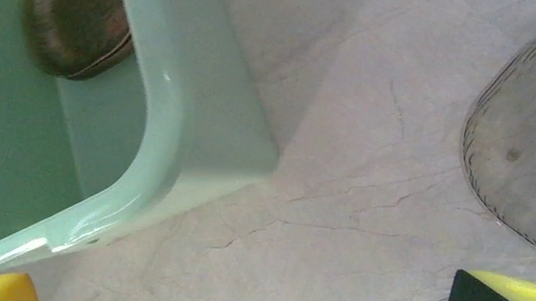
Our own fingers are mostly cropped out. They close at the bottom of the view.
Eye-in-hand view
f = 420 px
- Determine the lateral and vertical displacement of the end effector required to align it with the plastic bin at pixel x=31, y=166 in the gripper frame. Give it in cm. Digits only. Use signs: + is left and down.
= (18.3, 11.2)
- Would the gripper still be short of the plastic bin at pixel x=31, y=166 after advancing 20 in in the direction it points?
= nope
